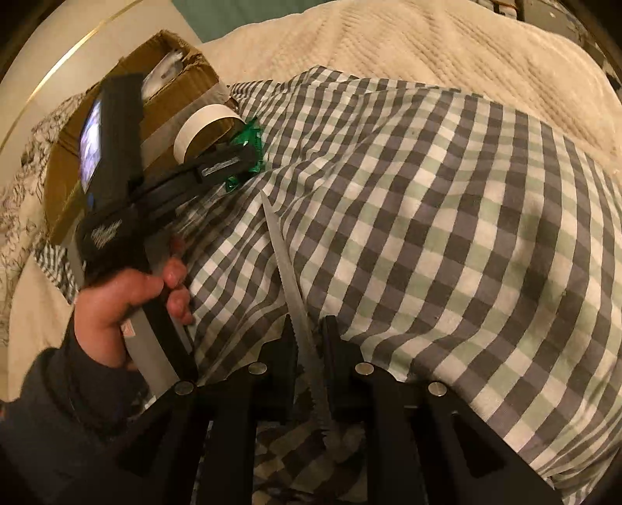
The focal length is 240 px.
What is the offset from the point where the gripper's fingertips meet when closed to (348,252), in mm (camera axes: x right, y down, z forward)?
(16, -40, -24)

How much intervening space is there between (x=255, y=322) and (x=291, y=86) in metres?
0.27

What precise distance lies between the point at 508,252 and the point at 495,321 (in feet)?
0.08

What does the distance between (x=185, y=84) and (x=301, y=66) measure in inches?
7.45

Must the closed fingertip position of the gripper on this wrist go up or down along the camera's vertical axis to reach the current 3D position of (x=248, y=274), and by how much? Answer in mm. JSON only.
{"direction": "up", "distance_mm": 27}

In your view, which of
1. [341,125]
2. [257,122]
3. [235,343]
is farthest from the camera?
[257,122]

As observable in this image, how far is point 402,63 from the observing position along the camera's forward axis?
186 mm

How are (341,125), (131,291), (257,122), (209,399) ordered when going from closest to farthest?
(209,399) → (131,291) → (341,125) → (257,122)

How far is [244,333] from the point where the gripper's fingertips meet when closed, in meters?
0.04

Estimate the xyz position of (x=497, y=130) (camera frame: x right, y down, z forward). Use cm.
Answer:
(9.9, -6.9, 8.4)

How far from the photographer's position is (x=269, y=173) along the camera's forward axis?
19.1 cm

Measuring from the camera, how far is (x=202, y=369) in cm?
15.0

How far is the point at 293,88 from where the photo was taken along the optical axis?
0.23 metres

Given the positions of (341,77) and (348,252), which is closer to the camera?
(348,252)

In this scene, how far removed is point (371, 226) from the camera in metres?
0.10

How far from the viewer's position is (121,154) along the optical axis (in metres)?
0.08

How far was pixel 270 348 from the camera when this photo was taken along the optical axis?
0.09 m

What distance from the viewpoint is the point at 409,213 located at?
0.09m

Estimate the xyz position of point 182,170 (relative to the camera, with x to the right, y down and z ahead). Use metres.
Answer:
(-0.067, -0.047, 0.106)

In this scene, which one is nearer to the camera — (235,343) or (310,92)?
(235,343)

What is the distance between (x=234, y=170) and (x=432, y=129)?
11.7 cm

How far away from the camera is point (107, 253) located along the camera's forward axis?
0.09 meters

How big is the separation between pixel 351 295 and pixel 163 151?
9.38 inches

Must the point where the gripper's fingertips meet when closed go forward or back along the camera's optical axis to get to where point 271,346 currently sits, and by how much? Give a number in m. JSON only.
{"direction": "back", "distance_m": 0.035}

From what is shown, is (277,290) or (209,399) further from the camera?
(277,290)

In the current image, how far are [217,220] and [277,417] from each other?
0.550 feet

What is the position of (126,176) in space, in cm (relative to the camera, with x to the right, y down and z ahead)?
(-9.2, -4.2, 8.9)
